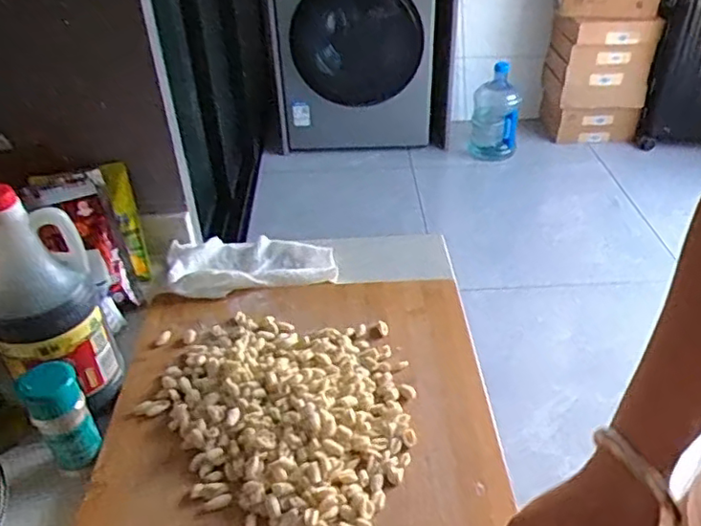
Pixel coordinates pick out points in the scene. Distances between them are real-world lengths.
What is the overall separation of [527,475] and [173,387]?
1076 millimetres

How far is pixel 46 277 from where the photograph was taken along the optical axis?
1.725 feet

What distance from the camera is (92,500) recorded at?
503 millimetres

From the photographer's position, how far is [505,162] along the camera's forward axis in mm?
2644

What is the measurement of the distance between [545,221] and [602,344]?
2.682ft

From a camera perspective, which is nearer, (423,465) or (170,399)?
(423,465)

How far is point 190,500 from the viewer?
0.50 metres

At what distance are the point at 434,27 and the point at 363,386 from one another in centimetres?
221.7

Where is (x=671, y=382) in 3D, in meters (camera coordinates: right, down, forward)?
(0.182, 0.068, 0.337)

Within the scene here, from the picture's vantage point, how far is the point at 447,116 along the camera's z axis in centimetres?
279.9

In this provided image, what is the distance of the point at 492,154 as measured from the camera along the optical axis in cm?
264.5

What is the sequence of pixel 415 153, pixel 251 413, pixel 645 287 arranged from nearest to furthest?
1. pixel 251 413
2. pixel 645 287
3. pixel 415 153

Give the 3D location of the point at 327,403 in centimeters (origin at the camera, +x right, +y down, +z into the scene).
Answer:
(-2.0, 12.6, 55.5)

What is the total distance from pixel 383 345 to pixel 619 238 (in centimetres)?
197.8

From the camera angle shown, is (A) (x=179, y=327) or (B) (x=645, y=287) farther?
(B) (x=645, y=287)

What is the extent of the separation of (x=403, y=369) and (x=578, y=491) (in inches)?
10.85

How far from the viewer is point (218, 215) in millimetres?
2139

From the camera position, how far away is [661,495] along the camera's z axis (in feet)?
1.05

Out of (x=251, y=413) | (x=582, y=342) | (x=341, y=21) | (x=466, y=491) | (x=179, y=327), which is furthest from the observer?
(x=341, y=21)

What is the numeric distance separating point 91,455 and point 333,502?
21.7cm

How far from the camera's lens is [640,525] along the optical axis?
0.31 metres

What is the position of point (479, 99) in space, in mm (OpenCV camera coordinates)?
(545, -688, 2558)

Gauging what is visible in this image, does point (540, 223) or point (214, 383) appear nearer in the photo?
point (214, 383)
